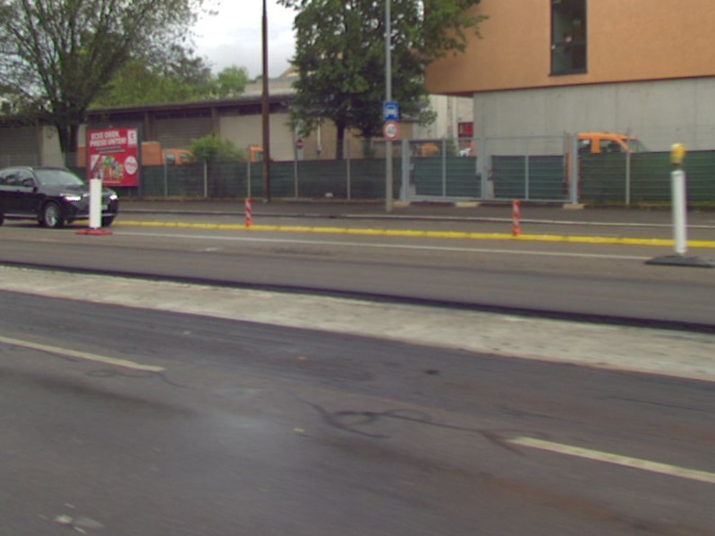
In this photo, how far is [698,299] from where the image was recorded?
944 cm

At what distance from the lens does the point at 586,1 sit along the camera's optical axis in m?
32.0

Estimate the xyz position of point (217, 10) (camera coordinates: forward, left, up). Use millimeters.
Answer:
(45992, 7453, 13266)

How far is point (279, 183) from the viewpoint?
34452 mm

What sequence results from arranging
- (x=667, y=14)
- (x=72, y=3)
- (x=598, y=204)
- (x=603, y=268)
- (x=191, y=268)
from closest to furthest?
(x=603, y=268) < (x=191, y=268) < (x=598, y=204) < (x=667, y=14) < (x=72, y=3)

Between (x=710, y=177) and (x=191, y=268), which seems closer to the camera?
(x=191, y=268)

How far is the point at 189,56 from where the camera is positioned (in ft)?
141

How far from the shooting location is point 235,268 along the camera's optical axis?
43.5 ft

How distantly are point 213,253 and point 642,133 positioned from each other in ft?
67.6

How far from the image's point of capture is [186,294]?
11461 millimetres

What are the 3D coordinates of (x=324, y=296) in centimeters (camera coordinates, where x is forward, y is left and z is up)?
(1084, 42, -33)

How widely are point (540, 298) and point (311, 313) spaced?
2.46 meters

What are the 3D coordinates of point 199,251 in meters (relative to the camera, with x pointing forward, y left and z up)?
(16.05, 2.88, 0.28)

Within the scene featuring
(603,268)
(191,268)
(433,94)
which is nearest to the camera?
(603,268)

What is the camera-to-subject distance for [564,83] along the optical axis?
3287 cm

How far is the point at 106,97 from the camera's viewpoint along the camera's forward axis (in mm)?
42458

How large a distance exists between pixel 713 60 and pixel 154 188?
22759 mm

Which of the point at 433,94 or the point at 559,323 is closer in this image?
the point at 559,323

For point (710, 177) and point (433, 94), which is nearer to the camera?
point (710, 177)

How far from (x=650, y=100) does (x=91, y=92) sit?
84.9ft

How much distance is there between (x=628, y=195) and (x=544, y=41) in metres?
9.01

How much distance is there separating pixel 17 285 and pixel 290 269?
4.10m

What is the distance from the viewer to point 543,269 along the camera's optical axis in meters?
12.2
